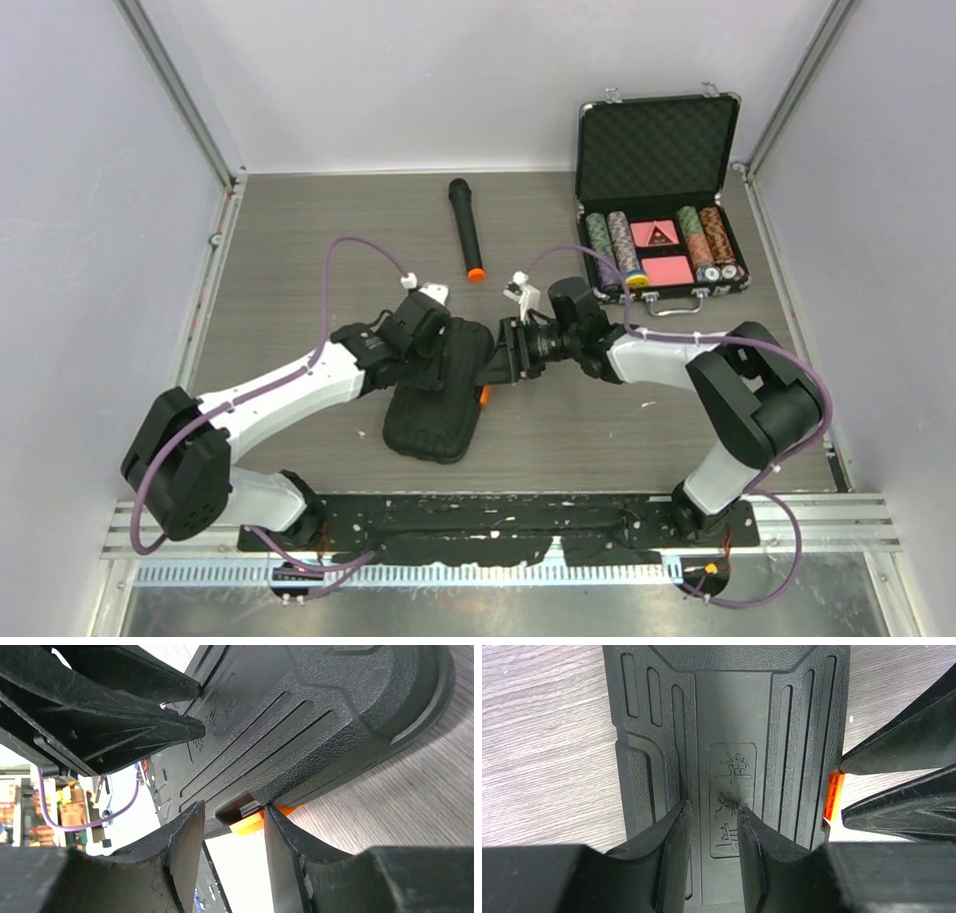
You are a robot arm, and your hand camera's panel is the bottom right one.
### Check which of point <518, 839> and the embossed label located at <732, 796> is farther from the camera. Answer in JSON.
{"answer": "point <518, 839>"}

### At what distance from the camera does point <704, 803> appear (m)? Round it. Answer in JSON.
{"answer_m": 0.15}

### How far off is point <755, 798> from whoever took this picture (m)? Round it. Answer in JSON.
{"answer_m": 0.15}

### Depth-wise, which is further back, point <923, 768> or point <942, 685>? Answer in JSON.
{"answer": "point <923, 768>"}

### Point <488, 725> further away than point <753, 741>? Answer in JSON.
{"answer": true}

